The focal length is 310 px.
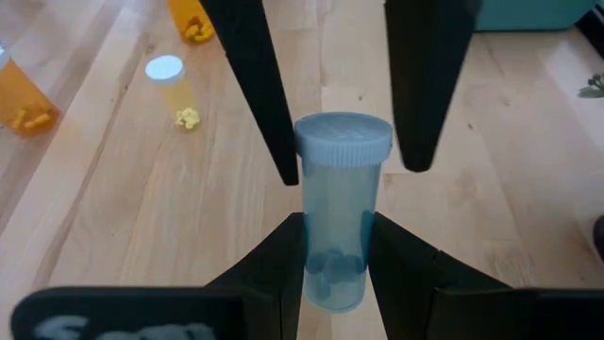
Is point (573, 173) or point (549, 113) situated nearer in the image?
point (573, 173)

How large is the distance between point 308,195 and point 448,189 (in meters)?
0.189

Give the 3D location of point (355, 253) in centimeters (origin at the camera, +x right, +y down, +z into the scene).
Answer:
(1.6, 2.5, 9.3)

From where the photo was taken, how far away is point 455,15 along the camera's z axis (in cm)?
6.8

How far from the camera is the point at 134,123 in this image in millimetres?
272

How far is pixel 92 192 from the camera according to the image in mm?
235

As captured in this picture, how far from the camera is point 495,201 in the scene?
0.765 ft

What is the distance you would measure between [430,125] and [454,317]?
44mm

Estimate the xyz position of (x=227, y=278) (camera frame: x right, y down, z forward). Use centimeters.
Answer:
(-1.5, 2.2, 6.2)

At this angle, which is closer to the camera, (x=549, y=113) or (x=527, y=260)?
(x=527, y=260)

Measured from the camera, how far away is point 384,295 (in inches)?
3.30

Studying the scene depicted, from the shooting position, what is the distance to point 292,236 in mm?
83

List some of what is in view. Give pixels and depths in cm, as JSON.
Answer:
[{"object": "light blue bottle", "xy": [341, 197], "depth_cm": 8.2}]

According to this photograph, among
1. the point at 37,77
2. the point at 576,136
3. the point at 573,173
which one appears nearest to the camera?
the point at 573,173

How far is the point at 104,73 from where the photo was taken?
0.305m

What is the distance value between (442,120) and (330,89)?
0.229m

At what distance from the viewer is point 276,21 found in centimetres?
35.3

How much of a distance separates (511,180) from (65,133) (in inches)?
14.86
